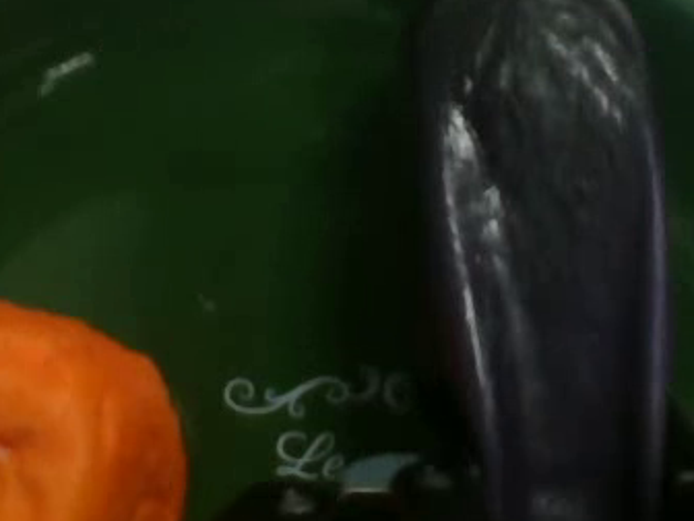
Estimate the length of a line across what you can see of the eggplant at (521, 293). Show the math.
Physical size ≈ 3.0 cm
Edge pixels: (437, 300), (667, 282)
Size in the image = √((667 - 437)² + (300 - 282)²) = 231 px
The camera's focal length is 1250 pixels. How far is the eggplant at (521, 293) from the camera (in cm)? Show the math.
Distance = focal length · physical size / size in the image = 1250 · 3.0 / 231 = 16.2 cm
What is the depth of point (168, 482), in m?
0.204
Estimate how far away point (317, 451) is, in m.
0.223
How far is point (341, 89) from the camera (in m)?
0.231
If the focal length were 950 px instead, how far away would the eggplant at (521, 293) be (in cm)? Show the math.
Distance = focal length · physical size / size in the image = 950 · 3.0 / 231 = 12.3 cm
